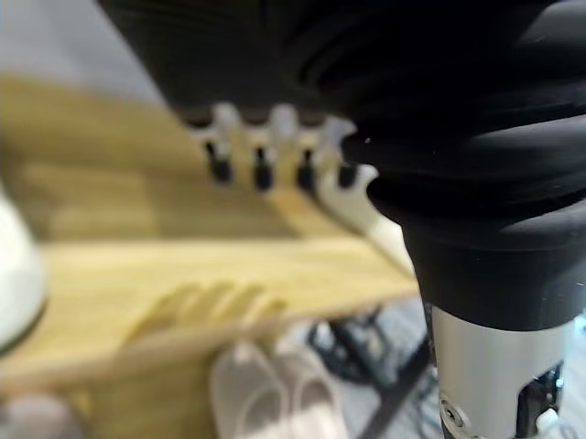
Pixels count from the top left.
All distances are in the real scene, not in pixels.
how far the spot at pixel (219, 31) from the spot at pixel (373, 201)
6.1 centimeters
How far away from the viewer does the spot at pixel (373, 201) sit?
8.5 centimeters
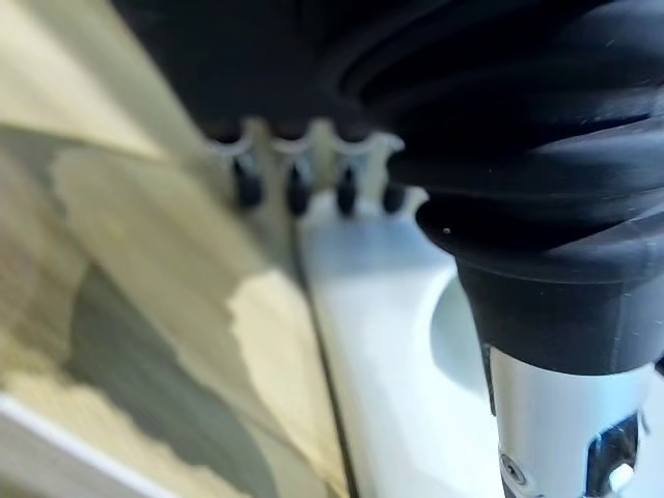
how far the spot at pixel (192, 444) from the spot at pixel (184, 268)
6.5 centimeters
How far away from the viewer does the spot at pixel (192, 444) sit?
10.9 centimeters
